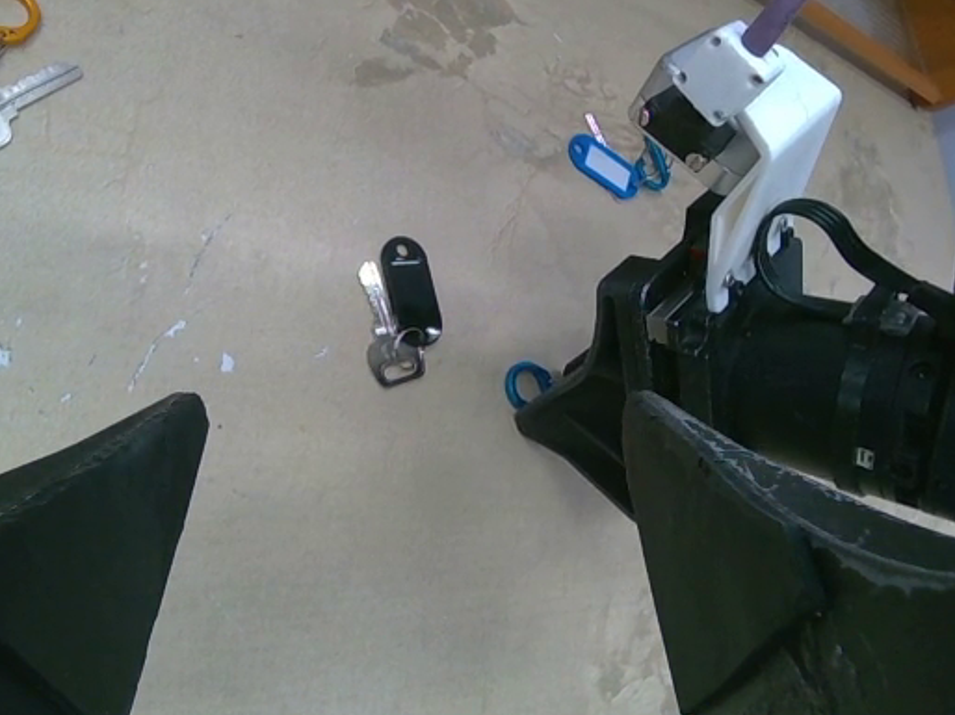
If the black key tag near (402, 259) were stacked directly on top of the orange clip near (2, 36), which way would the black key tag near (402, 259) have to shift sideways in the image: left or right?
left
If a robot mixed up left and right and fetched what it thought was the right one of the black key tag near (402, 259) and the orange clip near (2, 36) in this image, which would it bring, the black key tag near (402, 259) or the orange clip near (2, 36)?
the orange clip
